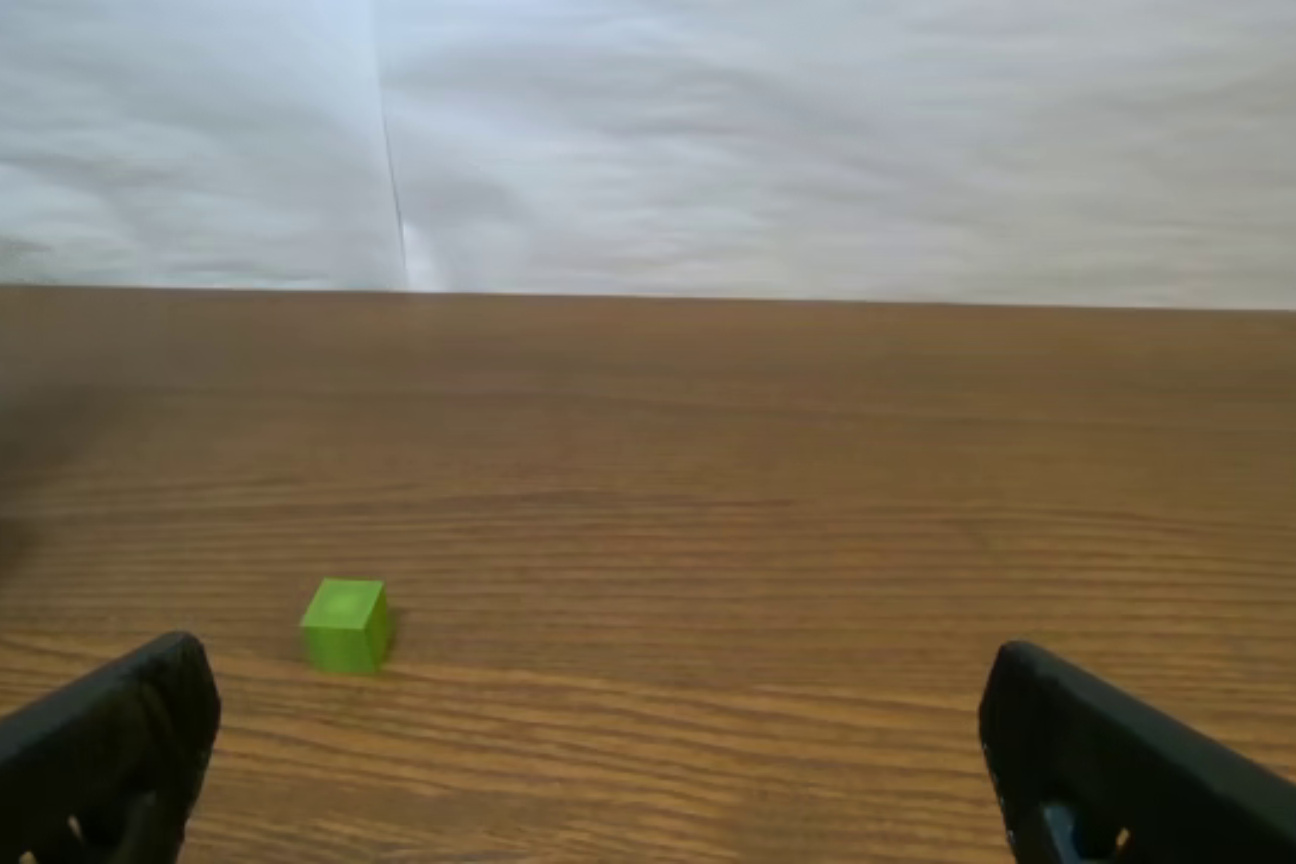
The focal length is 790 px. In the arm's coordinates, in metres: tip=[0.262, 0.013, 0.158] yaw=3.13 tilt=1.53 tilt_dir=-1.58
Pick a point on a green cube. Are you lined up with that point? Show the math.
Green cube: at (349, 622)
Where the gripper would land if lowered vertically: below the image
Offset right in the image ≈ -0.102 m
Offset up in the image ≈ 0.155 m
Image right, in the arm's axes = (cos(yaw), sin(yaw)) = (cos(3.13), sin(3.13)) = (-1.000, 0.012)
Image up, in the arm's axes = (-sin(yaw), cos(yaw)) = (-0.012, -1.000)
Move = offset right × image right + offset up × image up = -0.102 × (-1.000, 0.012) + 0.155 × (-0.012, -1.000) = (0.100, -0.156) m
New position = tip + move = (0.262, 0.013) + (0.100, -0.156) = (0.362, -0.143) m
Length of the move = √(0.100² + (-0.156)²) = 0.185 m
Lined up (within 0.02 m)? 0.185 ≥ 0.02, so no
